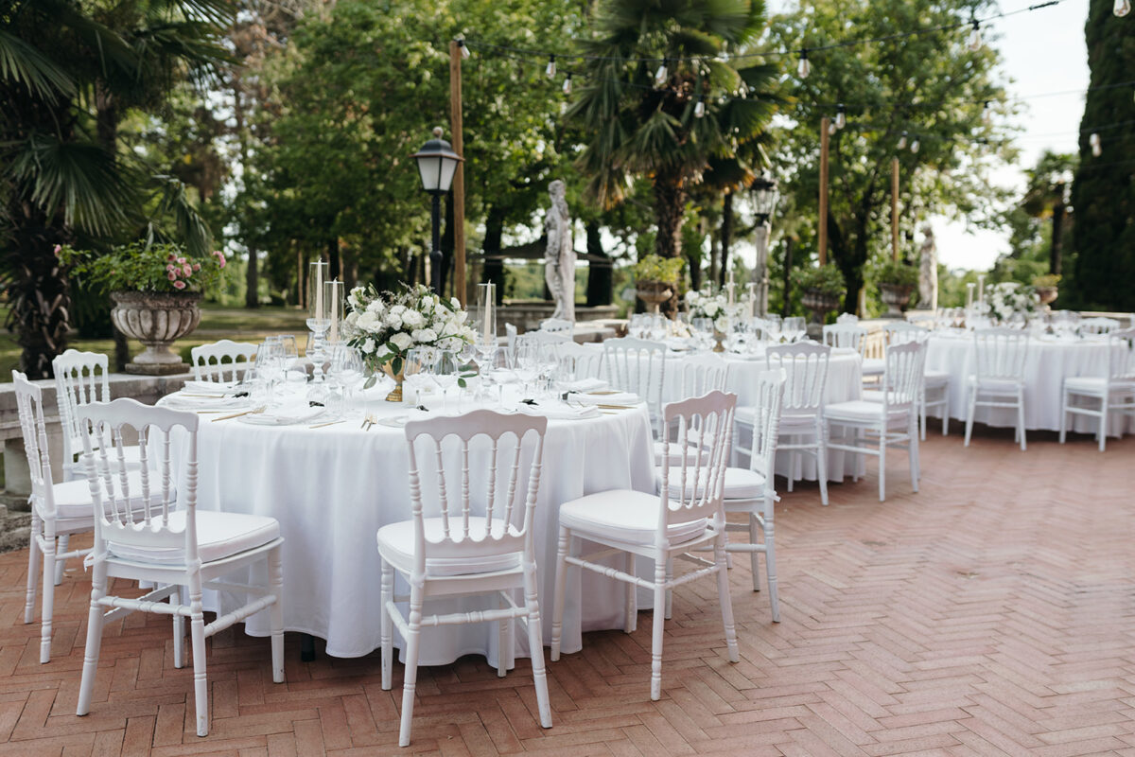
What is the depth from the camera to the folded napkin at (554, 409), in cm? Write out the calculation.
Edges: (516, 408), (601, 414)
Real size parallel to the image plane ≈ 36.2 cm
Apparent size = sqrt((601 - 516)^2 + (414 - 408)^2) = 85 px
Focal length ≈ 870 px
Depth = focal length * real size / apparent size = 870 * 36.2 / 85 = 370.5 cm
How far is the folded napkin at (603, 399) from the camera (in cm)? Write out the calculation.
Edges: (567, 399), (640, 399)
Real size parallel to the image plane ≈ 34.5 cm
Apparent size = 640 - 567 = 73 px
Depth = focal length * real size / apparent size = 870 * 34.5 / 73 = 411.2 cm
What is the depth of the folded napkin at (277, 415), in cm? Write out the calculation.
Edges: (240, 418), (321, 415)
Real size parallel to the image plane ≈ 32.2 cm
Apparent size = sqrt((321 - 240)^2 + (418 - 415)^2) = 81 px
Depth = focal length * real size / apparent size = 870 * 32.2 / 81 = 345.9 cm
